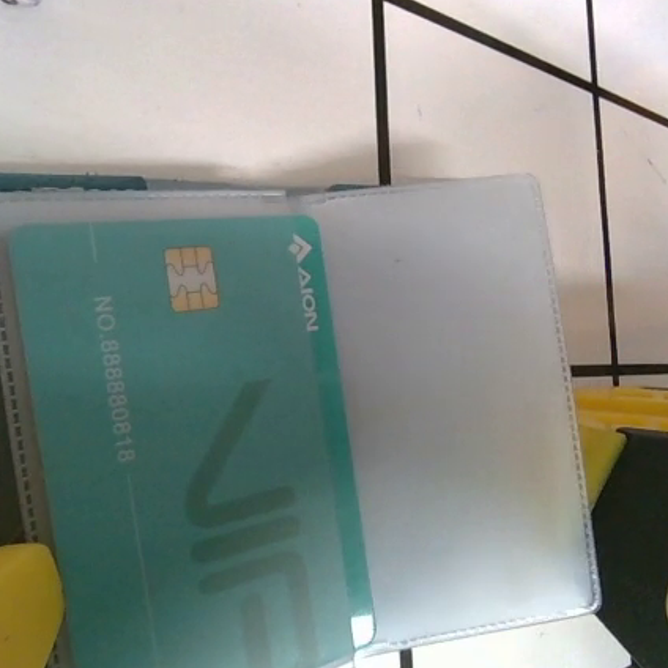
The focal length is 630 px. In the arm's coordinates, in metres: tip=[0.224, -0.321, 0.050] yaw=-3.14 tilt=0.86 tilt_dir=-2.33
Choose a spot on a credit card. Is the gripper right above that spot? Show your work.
Credit card: pixel (169, 471)
Where the gripper would land: (288, 552)
Gap right in the image ≈ -0.022 m
Gap up in the image ≈ 0.015 m
Image right, in the arm's axes = (cos(yaw), sin(yaw)) = (cos(-3.14), sin(-3.14)) = (-1.000, -0.002)
Image up, in the arm's axes = (-sin(yaw), cos(yaw)) = (0.002, -1.000)
Move = gap right * image right + gap up * image up = -0.022 * (-1.000, -0.002) + 0.015 * (0.002, -1.000) = (0.022, -0.015) m
New position = tip + move = (0.224, -0.321) + (0.022, -0.015) = (0.246, -0.336) m
Length of the move = sqrt(0.022^2 + (-0.015)^2) = 0.027 m
Lined up (within 0.02 m)? 0.027 >= 0.02, so no
